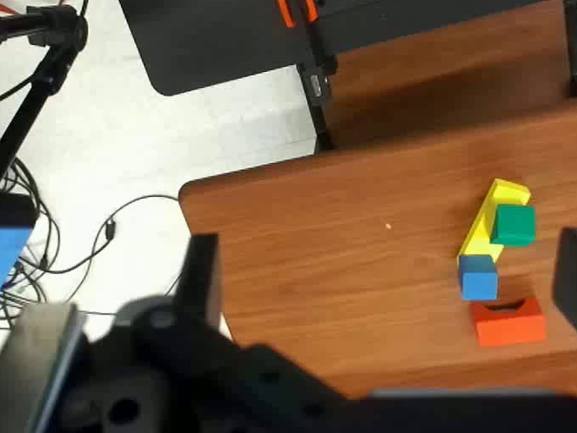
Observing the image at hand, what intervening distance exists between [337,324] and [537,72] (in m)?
0.790

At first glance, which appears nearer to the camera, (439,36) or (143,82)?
(439,36)

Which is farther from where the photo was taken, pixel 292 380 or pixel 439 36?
pixel 439 36

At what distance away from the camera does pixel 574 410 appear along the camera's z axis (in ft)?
0.308

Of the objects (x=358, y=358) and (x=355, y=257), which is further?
(x=358, y=358)

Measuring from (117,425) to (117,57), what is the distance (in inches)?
55.63

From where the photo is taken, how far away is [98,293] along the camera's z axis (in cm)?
177.7

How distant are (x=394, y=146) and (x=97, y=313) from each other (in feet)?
4.757

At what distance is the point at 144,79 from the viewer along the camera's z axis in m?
1.436

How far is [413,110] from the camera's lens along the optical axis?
4.150ft

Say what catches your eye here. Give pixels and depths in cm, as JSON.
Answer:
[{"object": "table", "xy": [328, 260], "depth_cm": 62.9}]

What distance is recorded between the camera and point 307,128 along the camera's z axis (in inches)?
56.63

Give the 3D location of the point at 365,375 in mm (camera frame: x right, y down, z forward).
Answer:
(86, 177, 701)

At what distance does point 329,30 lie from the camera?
0.554 meters

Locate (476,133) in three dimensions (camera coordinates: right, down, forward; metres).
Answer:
(0.166, -0.074, 0.544)

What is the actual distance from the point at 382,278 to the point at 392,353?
0.099 meters

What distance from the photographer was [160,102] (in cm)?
146.0

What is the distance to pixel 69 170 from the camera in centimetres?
158.8
